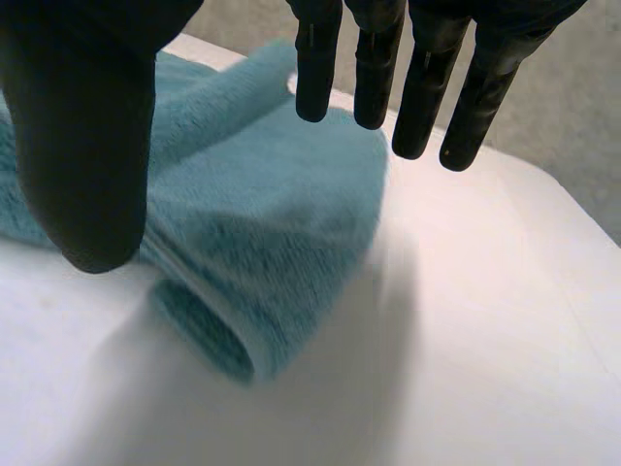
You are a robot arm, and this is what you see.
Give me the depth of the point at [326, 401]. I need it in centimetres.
16.3 cm or so.

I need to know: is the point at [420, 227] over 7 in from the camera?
yes

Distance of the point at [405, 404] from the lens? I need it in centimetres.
That's 17.2 cm.

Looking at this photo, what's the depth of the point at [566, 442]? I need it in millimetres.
Close to 179 mm.

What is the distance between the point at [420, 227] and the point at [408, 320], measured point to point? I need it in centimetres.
Best guess: 12.7 cm.

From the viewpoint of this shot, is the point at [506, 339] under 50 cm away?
yes

